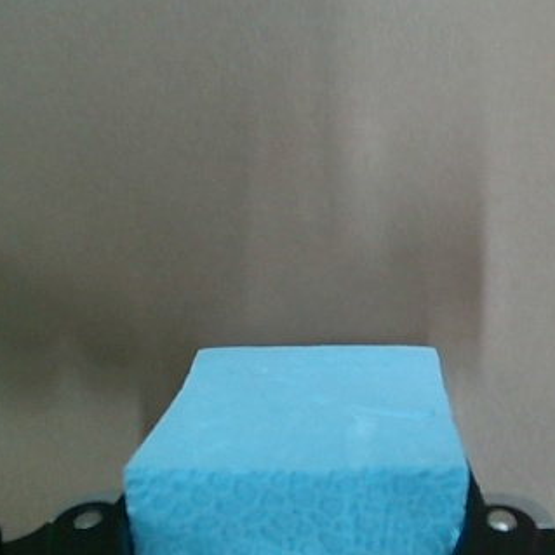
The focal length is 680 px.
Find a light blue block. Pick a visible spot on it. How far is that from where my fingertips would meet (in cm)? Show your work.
Where the fingertips would meet: at (314, 483), depth ≈ 16.4 cm
Light blue block: at (300, 481), depth ≈ 11.2 cm
Ahead = object depth − fingertip depth = 11.2 − 16.4 = -5.2 cm
Right of the fingertips ≈ 0.1 cm
Down from the fingertips ≈ -2.0 cm
Distance = √(ahead² + right² + down²) = √((-5.2)² + 0.1² + (-2.0)²) = 5.6 cm
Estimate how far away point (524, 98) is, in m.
0.168
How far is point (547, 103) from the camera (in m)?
0.169
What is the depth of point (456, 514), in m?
0.114
